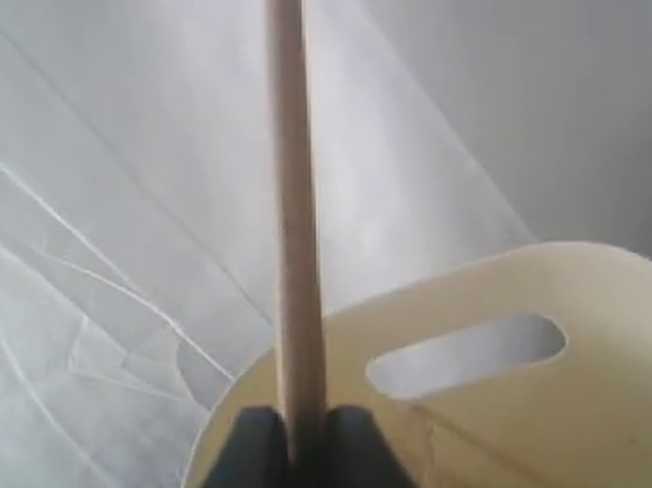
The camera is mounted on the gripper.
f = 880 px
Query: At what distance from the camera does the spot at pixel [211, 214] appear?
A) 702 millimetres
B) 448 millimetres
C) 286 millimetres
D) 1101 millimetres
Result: B
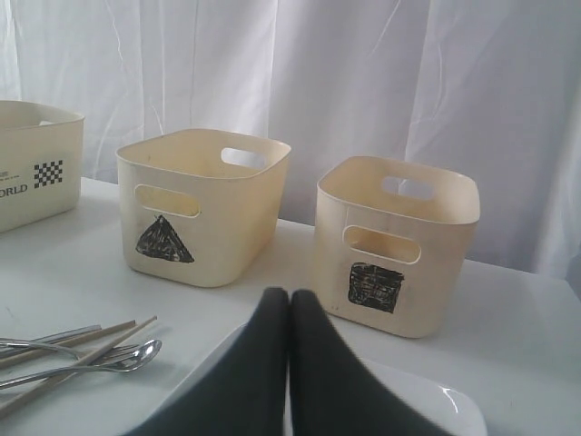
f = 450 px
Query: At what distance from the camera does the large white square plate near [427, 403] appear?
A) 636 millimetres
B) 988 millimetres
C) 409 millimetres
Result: C
